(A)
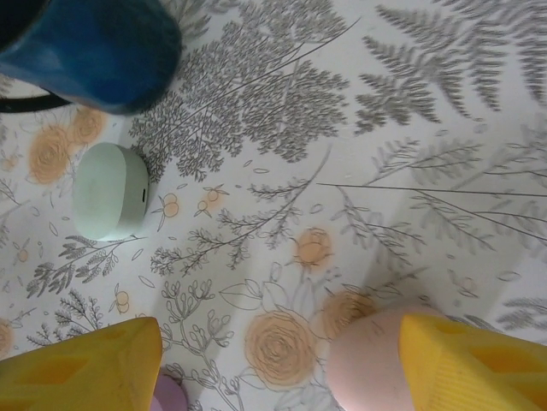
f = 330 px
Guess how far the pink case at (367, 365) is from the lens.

I'd say 13.7 centimetres.

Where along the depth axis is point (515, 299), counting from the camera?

Somewhere near 14.4 centimetres.

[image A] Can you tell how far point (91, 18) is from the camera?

Estimated at 15.4 centimetres.

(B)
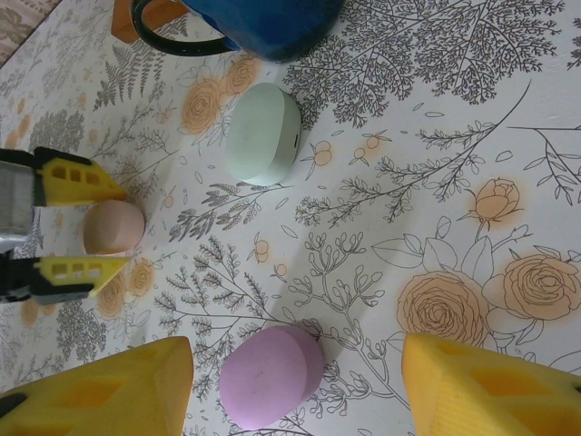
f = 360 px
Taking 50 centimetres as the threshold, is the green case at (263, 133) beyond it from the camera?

nope

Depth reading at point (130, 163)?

Estimated at 31.2 centimetres.

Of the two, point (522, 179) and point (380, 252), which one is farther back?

Point (380, 252) is deeper.

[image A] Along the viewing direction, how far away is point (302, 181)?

It's roughly 18.2 centimetres from the lens.

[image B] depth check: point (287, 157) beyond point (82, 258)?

nope

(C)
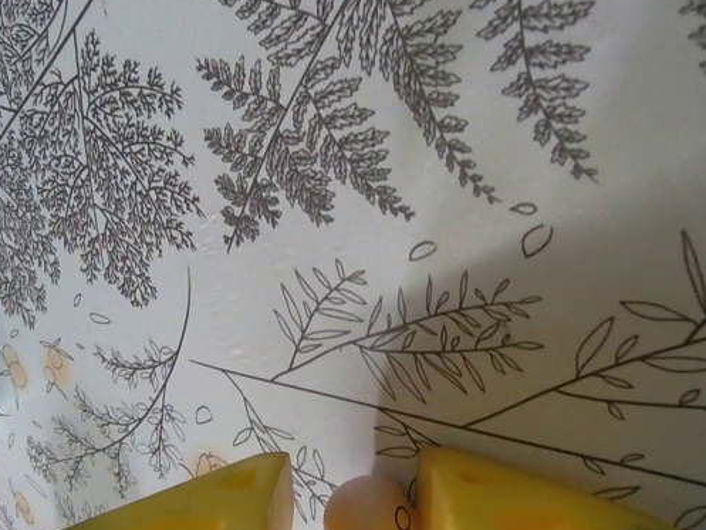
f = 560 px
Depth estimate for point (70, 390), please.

16.0 centimetres, roughly.

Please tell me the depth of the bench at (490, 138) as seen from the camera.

Close to 7.2 centimetres.

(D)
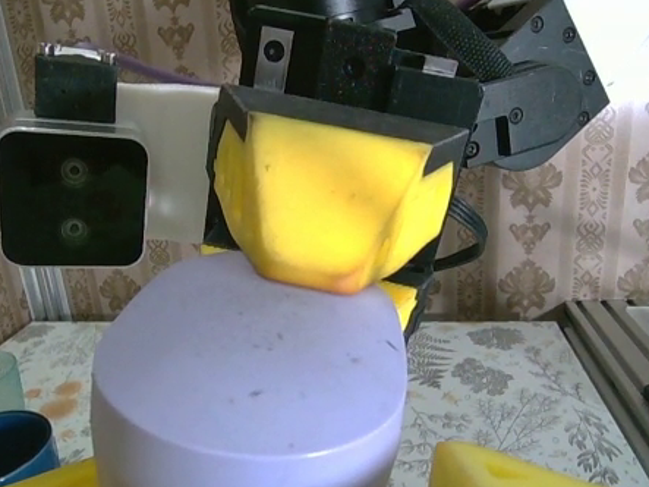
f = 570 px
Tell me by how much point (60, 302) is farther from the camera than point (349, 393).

Point (60, 302) is farther by 76.3 centimetres.

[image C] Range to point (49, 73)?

It's 12.3 centimetres away.

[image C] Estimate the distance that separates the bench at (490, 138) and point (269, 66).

Looks like 3.9 centimetres.

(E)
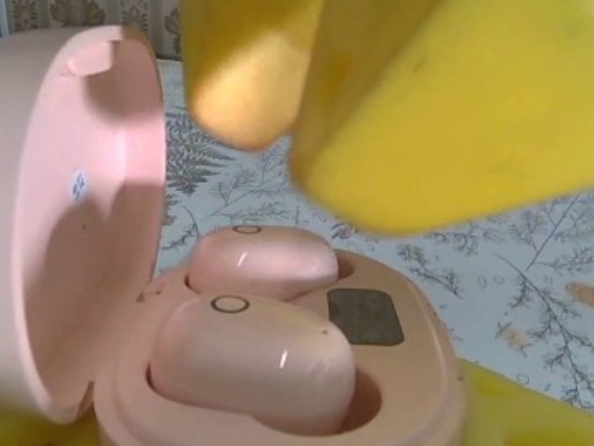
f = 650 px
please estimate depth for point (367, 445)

It's roughly 5.7 centimetres from the lens.

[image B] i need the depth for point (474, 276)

The depth is 15.6 centimetres.

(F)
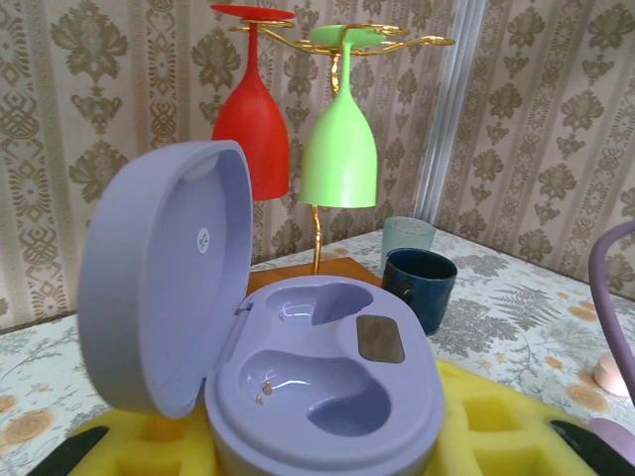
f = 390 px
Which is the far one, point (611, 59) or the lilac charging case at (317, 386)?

It would be point (611, 59).

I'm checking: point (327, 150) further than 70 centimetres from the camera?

nope

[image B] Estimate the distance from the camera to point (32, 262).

Somewhere near 22.7 centimetres.

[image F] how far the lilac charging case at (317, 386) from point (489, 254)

Around 79.2 centimetres.

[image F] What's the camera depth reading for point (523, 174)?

Roughly 79.2 centimetres from the viewpoint.

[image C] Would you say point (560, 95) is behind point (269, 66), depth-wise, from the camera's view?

nope

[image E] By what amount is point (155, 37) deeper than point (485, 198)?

It's 66.4 centimetres deeper.

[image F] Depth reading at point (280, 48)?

Looks like 53.8 centimetres.

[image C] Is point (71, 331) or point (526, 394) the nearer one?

Point (526, 394) is nearer.

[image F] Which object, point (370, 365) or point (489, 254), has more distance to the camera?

That would be point (489, 254).

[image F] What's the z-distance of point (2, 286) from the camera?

That's 40.1 centimetres.

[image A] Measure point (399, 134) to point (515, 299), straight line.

It comes to 9.0 centimetres.

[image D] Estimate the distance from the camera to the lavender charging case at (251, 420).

Roughly 5.9 centimetres.

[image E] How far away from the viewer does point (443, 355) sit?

7.1 centimetres.

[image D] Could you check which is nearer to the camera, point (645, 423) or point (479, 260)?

Closer: point (645, 423)

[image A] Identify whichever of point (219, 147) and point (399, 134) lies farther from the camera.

The farther one is point (219, 147).

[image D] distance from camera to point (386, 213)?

It's roughly 9.7 centimetres from the lens.

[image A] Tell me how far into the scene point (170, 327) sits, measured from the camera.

I'd estimate 19.9 centimetres.

